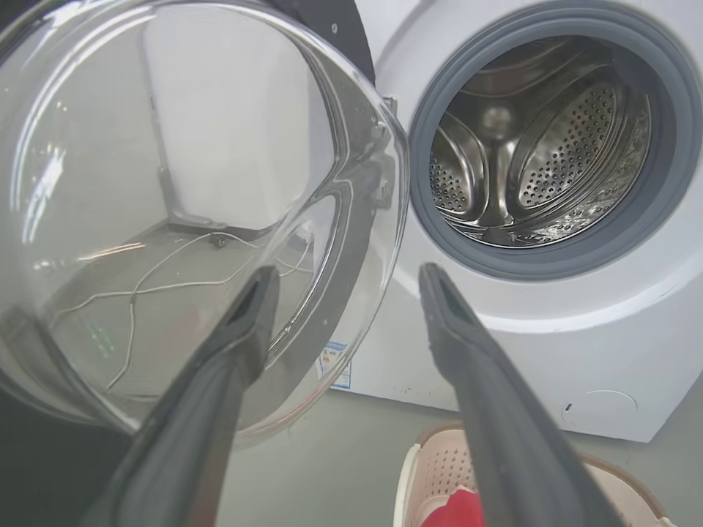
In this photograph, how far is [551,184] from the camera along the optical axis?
79.1 centimetres

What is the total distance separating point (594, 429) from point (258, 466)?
0.585 metres

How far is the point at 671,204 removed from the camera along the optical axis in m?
0.429

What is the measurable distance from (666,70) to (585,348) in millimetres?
380

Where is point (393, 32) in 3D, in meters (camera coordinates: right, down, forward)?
(0.047, -0.260, 0.391)

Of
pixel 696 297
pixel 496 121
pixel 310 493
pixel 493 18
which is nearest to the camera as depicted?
pixel 493 18

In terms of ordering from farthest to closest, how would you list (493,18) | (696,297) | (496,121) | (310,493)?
1. (496,121)
2. (310,493)
3. (696,297)
4. (493,18)

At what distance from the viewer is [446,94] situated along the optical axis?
1.389 ft

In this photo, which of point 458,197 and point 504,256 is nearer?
point 504,256

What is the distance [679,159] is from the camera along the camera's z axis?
40.2 centimetres

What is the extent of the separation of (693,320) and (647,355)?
0.263ft

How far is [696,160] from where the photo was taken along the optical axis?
0.397 meters

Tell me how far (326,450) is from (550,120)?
2.601 feet

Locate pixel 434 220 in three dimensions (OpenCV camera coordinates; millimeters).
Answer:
(117, -61, 506)

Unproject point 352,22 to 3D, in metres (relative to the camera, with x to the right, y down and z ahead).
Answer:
(0.001, -0.217, 0.313)

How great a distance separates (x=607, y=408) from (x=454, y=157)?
22.59 inches

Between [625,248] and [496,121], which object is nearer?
[625,248]

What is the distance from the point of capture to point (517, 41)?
15.10 inches

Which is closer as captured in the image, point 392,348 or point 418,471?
point 418,471

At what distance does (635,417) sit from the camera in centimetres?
59.0

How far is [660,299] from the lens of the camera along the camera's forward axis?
1.555 feet

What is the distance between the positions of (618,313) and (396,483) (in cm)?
42.6

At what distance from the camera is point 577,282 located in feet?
1.658
